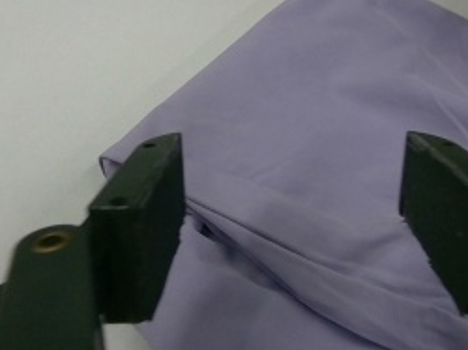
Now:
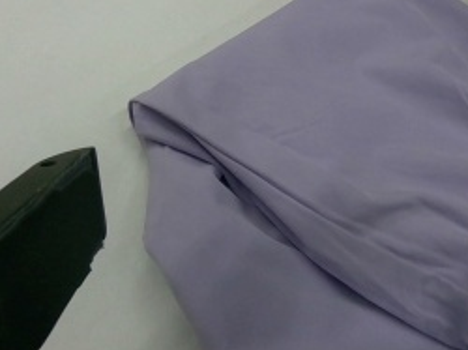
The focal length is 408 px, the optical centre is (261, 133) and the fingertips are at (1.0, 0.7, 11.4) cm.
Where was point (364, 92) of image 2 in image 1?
[340, 115]
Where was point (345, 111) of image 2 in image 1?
[322, 138]
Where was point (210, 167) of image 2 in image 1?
[190, 219]
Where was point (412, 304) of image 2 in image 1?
[413, 339]
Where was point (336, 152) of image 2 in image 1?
[316, 185]
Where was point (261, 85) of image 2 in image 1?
[233, 121]
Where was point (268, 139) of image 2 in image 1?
[245, 181]
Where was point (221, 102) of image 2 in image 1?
[194, 146]
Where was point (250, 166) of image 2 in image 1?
[228, 214]
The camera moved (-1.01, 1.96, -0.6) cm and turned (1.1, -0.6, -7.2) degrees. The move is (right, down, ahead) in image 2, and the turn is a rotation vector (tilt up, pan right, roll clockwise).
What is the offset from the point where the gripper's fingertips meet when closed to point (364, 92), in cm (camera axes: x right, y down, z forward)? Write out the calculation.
Match in image 1: (340, 115)
Lens distortion: small
Without the rotation = (340, 115) rotated by (-1.1, 0.6, 7.2) degrees = (346, 133)
Shift in y = 133 - 92 = 41 px
Pixels from centre = 133 - 133 = 0 px
Depth = (focal length * move down - pixels from centre * move ahead) / shift = (408 * 1.96 - 0 * (-0.6)) / 41 = (799.68 - 0) / 41 = 799.68 / 41 = 19.5 cm
Right of the camera = (x - centre x) * depth / focal length = (364 - 261) * 19.5 / 408 = 4.9 cm
Down from the camera = (y - centre y) * depth / focal length = (92 - 133) * 19.5 / 408 = -2.0 cm
From the fingertips = (right, down, depth) - fingertips = (4.9, -2.0, 19.5) - (1.0, 0.7, 11.4) = (3.9, -2.7, 8.1) cm
Between the fingers? no
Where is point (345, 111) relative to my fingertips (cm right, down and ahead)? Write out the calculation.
Match in image 1: (322, 138)
Lens distortion: small
Without the rotation = (322, 138) rotated by (-1.1, 0.6, 7.2) degrees = (325, 154)
Shift in y = 154 - 111 = 43 px
Pixels from centre = 154 - 133 = 21 px
Depth = (focal length * move down - pixels from centre * move ahead) / shift = (408 * 1.96 - 21 * (-0.6)) / 43 = (799.68 - (-12.6)) / 43 = 812.28 / 43 = 18.9 cm
Right of the camera = (x - centre x) * depth / focal length = (345 - 261) * 18.9 / 408 = 3.9 cm
Down from the camera = (y - centre y) * depth / focal length = (111 - 133) * 18.9 / 408 = -1.0 cm
From the fingertips = (right, down, depth) - fingertips = (3.9, -1.0, 18.9) - (1.0, 0.7, 11.4) = (2.9, -1.7, 7.5) cm
Between the fingers? no
